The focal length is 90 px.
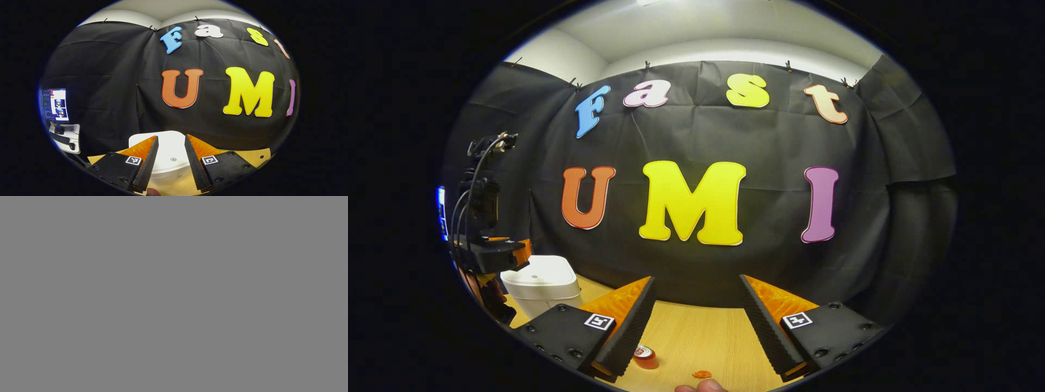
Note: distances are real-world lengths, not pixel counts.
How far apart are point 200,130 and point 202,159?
0.490 meters

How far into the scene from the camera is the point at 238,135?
0.374 meters

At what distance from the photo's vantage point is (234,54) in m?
0.364

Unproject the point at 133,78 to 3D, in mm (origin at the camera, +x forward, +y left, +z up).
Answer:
(720, 374, 238)

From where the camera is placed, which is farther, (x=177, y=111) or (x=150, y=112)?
(x=150, y=112)

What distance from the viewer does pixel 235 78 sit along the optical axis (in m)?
0.379

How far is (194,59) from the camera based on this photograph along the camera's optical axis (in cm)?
51.7

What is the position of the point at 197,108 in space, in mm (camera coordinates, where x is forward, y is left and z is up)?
(513, -143, -47)

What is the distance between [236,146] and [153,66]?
957 mm

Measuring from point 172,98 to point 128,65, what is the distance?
53.9 cm

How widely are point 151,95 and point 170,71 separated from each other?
0.885 feet

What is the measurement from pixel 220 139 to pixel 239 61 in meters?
0.557

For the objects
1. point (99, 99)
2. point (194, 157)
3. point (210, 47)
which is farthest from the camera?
point (99, 99)

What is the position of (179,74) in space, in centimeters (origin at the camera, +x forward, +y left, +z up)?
(58.1, -4.2, 20.9)

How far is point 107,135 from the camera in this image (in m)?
0.591

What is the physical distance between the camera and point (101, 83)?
0.532 meters

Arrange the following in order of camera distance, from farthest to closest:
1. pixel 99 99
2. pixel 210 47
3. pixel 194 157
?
pixel 99 99
pixel 210 47
pixel 194 157

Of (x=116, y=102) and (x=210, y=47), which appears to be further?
(x=116, y=102)

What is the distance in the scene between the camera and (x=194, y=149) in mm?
92

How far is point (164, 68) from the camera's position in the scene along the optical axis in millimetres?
661

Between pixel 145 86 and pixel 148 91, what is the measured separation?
6.0 centimetres

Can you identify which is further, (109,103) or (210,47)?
(109,103)

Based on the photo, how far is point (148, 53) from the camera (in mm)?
718
